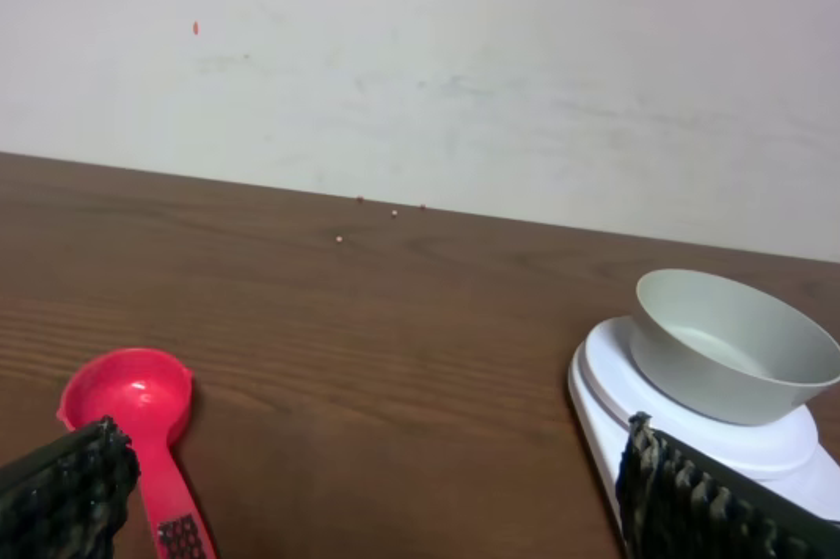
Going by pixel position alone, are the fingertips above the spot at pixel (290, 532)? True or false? true
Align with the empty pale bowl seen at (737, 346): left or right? right
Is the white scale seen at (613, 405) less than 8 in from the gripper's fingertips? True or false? false
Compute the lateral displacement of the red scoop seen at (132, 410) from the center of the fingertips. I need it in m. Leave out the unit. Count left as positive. 0.142
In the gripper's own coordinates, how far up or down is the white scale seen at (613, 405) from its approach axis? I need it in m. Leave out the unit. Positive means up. -0.134
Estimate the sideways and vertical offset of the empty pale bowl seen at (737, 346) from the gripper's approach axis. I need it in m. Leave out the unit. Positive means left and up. [-0.254, -0.131]
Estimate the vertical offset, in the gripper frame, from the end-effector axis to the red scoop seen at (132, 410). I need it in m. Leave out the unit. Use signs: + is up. -0.125
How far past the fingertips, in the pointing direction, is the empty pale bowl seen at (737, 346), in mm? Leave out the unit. 232
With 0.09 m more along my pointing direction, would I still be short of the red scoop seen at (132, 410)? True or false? true
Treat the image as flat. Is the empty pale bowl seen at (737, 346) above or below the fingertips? above
